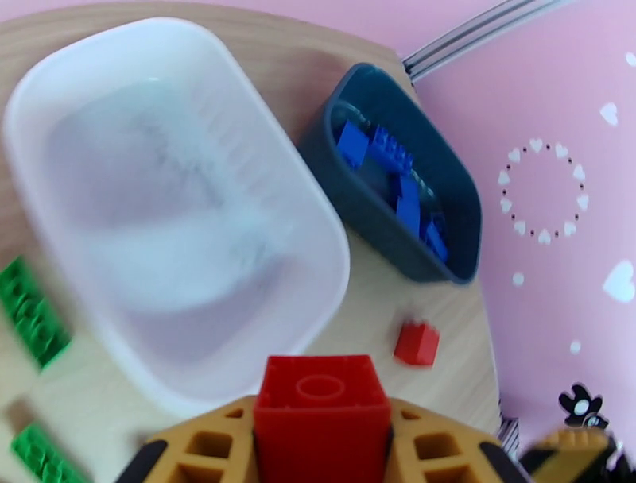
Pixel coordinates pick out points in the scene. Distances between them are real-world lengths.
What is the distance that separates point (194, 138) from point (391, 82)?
217 millimetres

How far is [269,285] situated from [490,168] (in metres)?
0.445

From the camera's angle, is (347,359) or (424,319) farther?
(424,319)

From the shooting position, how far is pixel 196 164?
0.240 metres

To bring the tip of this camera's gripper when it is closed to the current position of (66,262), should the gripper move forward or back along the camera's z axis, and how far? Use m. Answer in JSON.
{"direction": "forward", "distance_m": 0.032}

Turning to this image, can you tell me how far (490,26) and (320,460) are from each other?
1.994 ft

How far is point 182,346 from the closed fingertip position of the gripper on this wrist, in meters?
0.152

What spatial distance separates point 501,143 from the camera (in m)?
0.480

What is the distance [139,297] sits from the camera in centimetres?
19.6

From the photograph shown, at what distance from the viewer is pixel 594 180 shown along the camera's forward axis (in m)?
0.369

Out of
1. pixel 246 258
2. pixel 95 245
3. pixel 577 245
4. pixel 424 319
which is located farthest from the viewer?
pixel 577 245

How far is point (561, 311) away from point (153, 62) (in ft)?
2.132

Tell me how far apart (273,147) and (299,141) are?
7.9 centimetres

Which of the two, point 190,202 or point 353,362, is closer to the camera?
point 353,362

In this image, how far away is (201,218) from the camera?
235mm

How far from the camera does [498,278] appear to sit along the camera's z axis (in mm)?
537

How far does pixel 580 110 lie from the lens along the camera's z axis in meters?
0.354

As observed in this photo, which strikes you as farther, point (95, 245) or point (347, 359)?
point (95, 245)

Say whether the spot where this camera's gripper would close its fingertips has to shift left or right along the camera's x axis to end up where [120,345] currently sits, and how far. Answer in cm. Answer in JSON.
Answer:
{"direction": "left", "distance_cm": 9.6}

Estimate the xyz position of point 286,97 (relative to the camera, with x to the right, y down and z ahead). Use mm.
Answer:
(-34, -154, 314)

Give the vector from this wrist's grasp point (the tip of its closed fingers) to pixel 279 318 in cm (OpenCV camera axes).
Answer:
(-3.1, 0.1, 14.3)

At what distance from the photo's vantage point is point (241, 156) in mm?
243

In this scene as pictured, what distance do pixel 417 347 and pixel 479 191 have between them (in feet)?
1.133

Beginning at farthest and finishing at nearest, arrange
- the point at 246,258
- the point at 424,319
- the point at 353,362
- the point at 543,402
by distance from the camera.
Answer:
the point at 543,402 > the point at 424,319 > the point at 246,258 > the point at 353,362

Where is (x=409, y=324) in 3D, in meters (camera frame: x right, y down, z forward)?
(0.094, 0.081, 0.343)

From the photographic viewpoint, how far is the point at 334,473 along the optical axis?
6.8 cm

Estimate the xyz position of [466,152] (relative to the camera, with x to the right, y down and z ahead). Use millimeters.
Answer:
(257, -170, 532)
